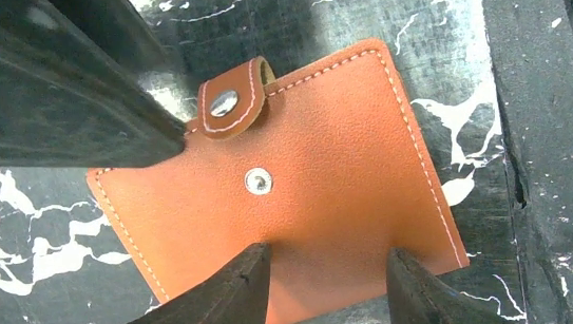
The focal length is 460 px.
| range to the spot at pixel <376, 178> | 137 millimetres |
| range to the spot at pixel <539, 260> | 159 millimetres |
| range to the spot at pixel <313, 131> | 135 millimetres |
| range to the spot at pixel <129, 281> | 190 millimetres |
| range to the spot at pixel <134, 245> | 156 millimetres |
| range to the spot at pixel <196, 80> | 169 millimetres |
| the spot at pixel <494, 278> z distance from camera | 152 millimetres |
